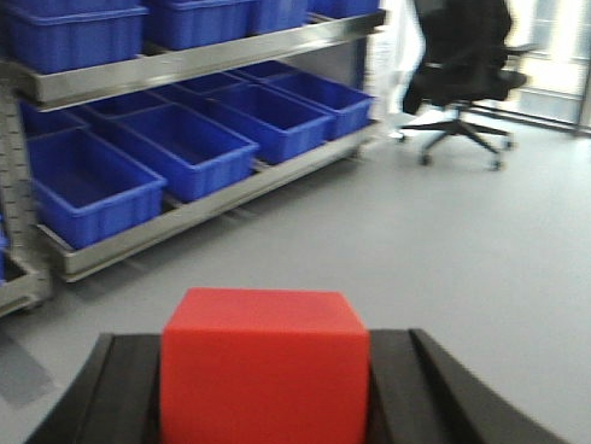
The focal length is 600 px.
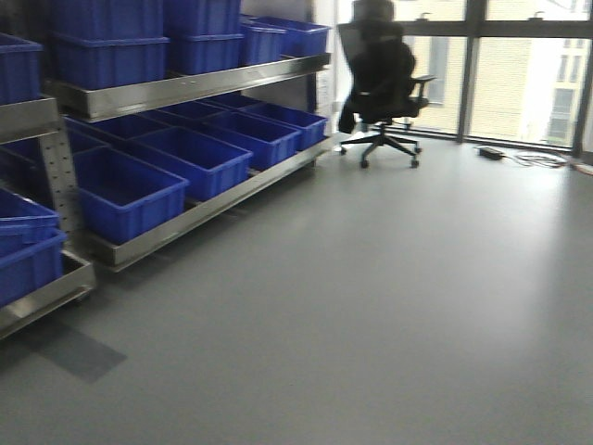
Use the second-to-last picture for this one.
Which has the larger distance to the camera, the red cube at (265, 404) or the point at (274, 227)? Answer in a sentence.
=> The point at (274, 227) sits farther back.
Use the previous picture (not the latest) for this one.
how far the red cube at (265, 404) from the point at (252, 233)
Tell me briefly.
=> Best guess: 2.14 m.
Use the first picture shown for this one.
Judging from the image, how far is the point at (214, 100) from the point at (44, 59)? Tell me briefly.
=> Looks like 1.41 m.
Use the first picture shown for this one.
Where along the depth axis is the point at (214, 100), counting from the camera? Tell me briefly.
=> Depth: 2.81 m.
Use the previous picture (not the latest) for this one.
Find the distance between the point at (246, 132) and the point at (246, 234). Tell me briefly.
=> Approximately 0.71 m.
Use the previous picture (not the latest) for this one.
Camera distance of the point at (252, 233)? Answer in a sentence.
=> It's 2.23 m away.
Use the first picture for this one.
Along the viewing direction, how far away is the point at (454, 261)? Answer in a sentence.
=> It's about 1.91 m away.
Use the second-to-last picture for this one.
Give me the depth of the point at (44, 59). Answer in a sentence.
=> The depth is 1.43 m.
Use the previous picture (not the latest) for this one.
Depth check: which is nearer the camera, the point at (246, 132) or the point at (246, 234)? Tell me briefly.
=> The point at (246, 234), I think.
